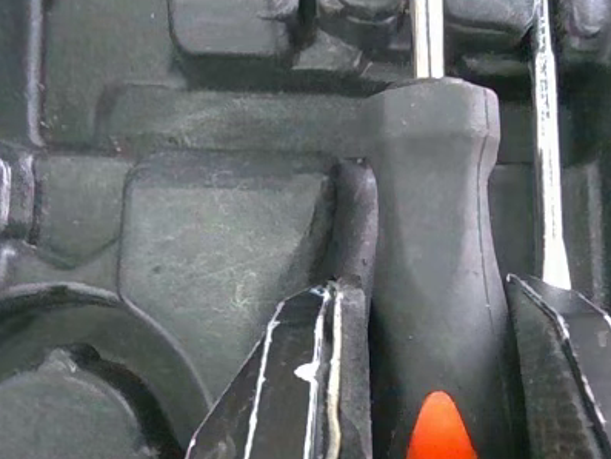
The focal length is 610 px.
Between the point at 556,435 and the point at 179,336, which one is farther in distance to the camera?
the point at 179,336

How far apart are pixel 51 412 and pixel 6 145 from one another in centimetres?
4.5

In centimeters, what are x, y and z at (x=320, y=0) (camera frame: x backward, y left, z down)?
(-10.7, -0.3, -4.0)

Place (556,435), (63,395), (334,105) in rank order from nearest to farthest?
(556,435), (63,395), (334,105)

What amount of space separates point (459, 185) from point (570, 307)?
0.023m

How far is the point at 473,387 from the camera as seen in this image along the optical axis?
78 millimetres

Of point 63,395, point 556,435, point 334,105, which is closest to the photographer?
point 556,435

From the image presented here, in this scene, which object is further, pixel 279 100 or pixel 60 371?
pixel 279 100

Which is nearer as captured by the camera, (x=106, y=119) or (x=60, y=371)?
(x=60, y=371)

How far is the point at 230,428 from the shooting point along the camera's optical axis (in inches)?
2.52

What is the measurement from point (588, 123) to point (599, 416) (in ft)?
0.212

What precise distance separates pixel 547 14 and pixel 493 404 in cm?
7.0

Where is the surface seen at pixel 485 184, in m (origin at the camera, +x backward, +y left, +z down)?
(-0.089, -0.027, -0.007)

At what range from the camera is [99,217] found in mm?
108

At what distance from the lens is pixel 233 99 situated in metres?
0.117

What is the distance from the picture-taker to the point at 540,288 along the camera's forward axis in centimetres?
8.4

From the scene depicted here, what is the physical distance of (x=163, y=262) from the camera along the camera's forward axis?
102mm

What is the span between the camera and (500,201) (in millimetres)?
106

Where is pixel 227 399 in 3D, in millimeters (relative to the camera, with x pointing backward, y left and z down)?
(-68, 8, 19)

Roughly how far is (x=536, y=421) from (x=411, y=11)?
6.9 cm

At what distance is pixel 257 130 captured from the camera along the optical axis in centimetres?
11.5

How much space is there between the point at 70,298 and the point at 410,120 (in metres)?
0.062

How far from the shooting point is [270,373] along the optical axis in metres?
0.070
